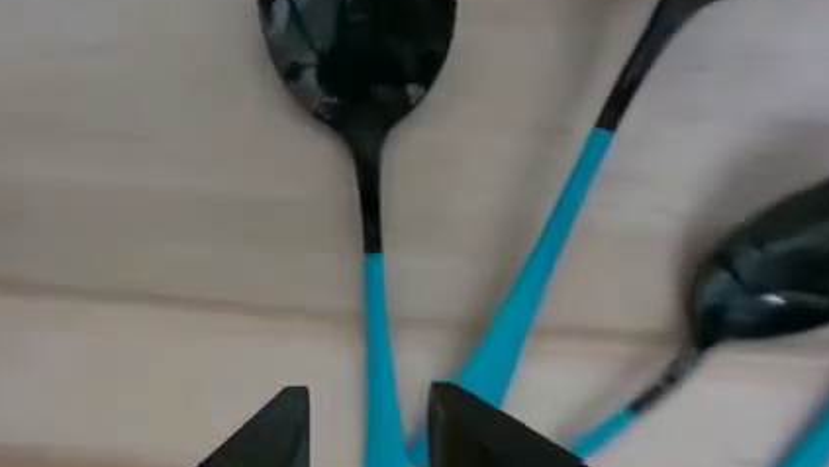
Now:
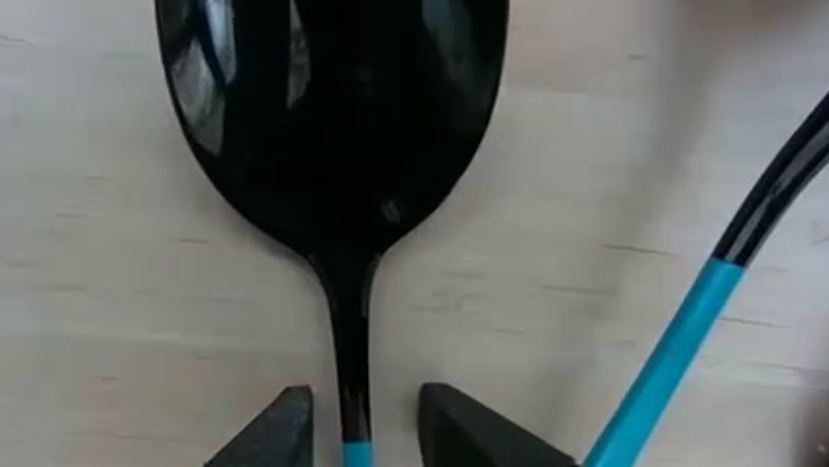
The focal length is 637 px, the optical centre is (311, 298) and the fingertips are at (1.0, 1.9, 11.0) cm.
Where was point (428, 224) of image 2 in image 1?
[417, 111]
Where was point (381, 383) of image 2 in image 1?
[389, 219]
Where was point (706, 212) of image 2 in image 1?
[595, 99]
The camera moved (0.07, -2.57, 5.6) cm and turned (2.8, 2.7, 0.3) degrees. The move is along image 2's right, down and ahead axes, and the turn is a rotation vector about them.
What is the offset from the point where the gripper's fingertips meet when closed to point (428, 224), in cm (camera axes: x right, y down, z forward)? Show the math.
In image 1: (417, 111)
Lens distortion: small
Corrected for the turn = (417, 111) rotated by (-2.8, -2.7, -0.3) degrees = (384, 145)
Disparity in y = 145 - 224 = -79 px
Pixels from centre = 145 - 298 = -153 px
Depth = (focal length * move down - pixels from centre * move ahead) / disparity = (637 * (-2.57) - (-153) * 5.6) / (-79) = (-1637.09 - (-856.8)) / (-79) = -780.29 / (-79) = 9.9 cm
Right of the camera = (x - centre x) * depth / focal length = (428 - 311) * 9.9 / 637 = 1.8 cm
Down from the camera = (y - centre y) * depth / focal length = (224 - 298) * 9.9 / 637 = -1.2 cm
From the fingertips = (right, down, depth) - fingertips = (1.8, -1.2, 9.9) - (1.0, 1.9, 11.0) = (0.8, -3.1, -1.1) cm
Is that point where the fingertips would close? no
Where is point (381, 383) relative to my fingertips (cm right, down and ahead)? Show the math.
In image 1: (389, 219)
Lens distortion: small
Corrected for the turn = (389, 219) rotated by (-2.8, -2.7, -0.3) degrees = (358, 250)
Disparity in y = 250 - 383 = -133 px
Pixels from centre = 250 - 298 = -48 px
Depth = (focal length * move down - pixels from centre * move ahead) / disparity = (637 * (-2.57) - (-48) * 5.6) / (-133) = (-1637.09 - (-268.8)) / (-133) = -1368.29 / (-133) = 10.3 cm
Right of the camera = (x - centre x) * depth / focal length = (381 - 311) * 10.3 / 637 = 1.1 cm
Down from the camera = (y - centre y) * depth / focal length = (383 - 298) * 10.3 / 637 = 1.4 cm
From the fingertips = (right, down, depth) - fingertips = (1.1, 1.4, 10.3) - (1.0, 1.9, 11.0) = (0.1, -0.5, -0.7) cm
Is that point where the fingertips would close? yes
